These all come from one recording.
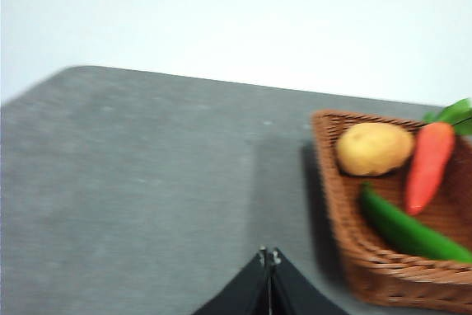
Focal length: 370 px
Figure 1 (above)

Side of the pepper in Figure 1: right.
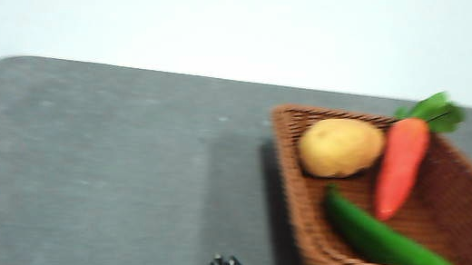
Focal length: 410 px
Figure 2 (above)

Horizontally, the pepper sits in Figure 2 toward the right.
